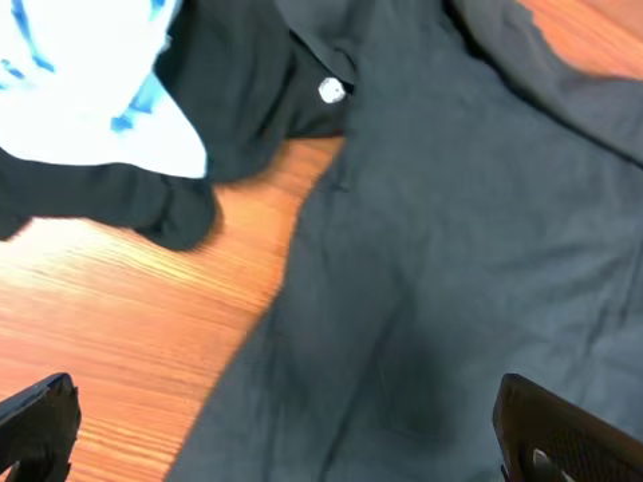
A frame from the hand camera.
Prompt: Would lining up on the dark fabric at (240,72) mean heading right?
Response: no

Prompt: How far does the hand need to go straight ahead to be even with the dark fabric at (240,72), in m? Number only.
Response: 0.264

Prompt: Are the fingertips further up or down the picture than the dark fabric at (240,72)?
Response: down

